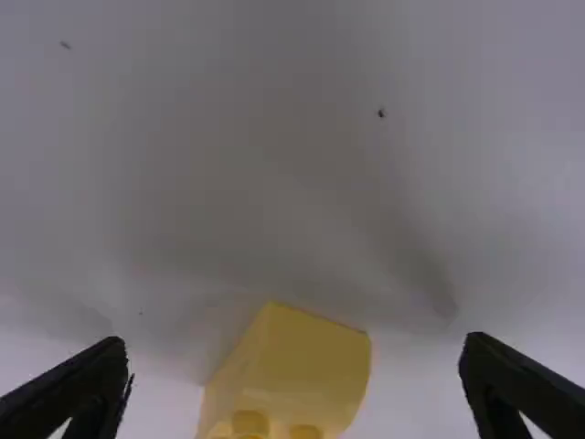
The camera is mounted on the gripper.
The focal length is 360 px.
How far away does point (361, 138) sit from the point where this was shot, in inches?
2.7 in
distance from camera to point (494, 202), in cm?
7.8 cm
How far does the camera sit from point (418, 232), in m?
0.083 m
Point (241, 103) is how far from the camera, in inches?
2.6 in
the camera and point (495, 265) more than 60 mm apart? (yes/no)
yes
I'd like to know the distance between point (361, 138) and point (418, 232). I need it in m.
0.028 m
